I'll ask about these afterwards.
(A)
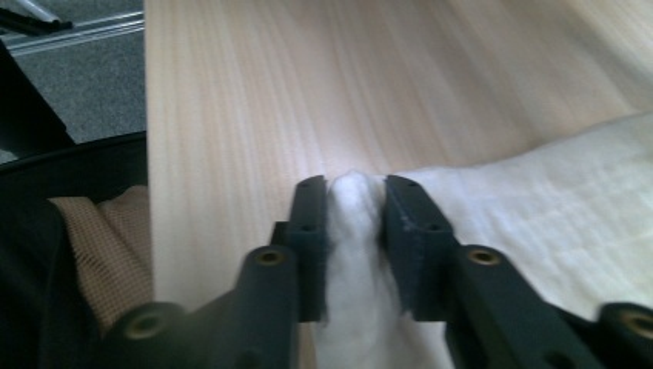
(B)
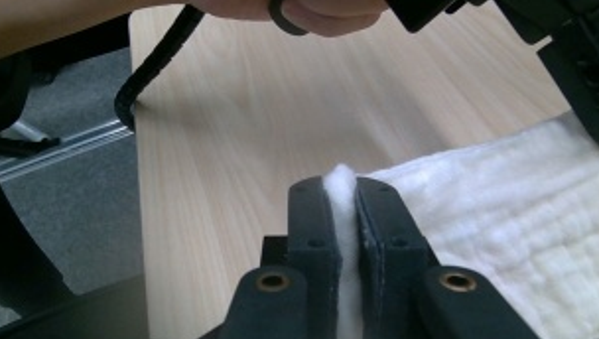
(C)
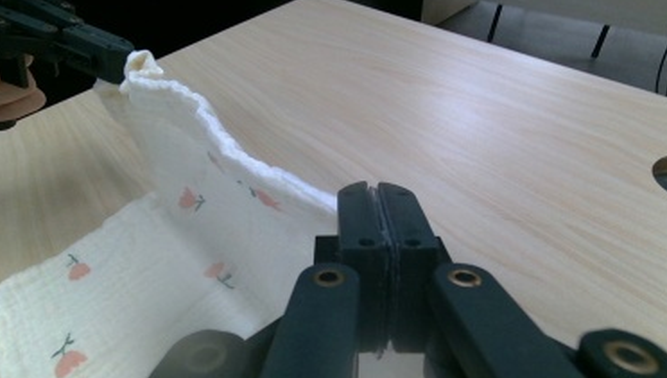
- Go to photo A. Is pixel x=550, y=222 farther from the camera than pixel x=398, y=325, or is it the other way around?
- Pixel x=550, y=222
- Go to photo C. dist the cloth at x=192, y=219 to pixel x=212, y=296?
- 5 cm
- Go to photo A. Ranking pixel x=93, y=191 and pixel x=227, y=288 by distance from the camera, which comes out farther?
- Pixel x=93, y=191
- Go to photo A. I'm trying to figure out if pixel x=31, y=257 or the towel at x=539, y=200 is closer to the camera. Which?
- The towel at x=539, y=200
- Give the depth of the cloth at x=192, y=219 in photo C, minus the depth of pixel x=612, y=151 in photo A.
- 14 cm
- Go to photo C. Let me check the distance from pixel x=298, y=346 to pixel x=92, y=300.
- 27 cm
